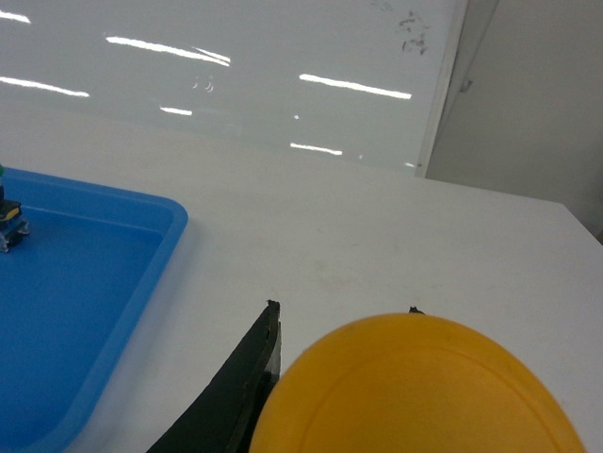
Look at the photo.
Is the yellow button @ (415, 396) located more distant from the camera compared to the spot at pixel (334, 77)? Answer in JSON. Answer: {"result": false}
Where along the depth axis is the spot at pixel (137, 131), counting from the camera, in inches? Round it. Answer in JSON. Answer: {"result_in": 23}
Can you see whether the spot at pixel (350, 142) or the spot at pixel (270, 339) is farther from the camera? Answer in JSON. Answer: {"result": "spot at pixel (350, 142)"}
Hey, which is nearer the camera, the spot at pixel (153, 124) or the spot at pixel (494, 377)? Answer in JSON. Answer: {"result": "spot at pixel (494, 377)"}
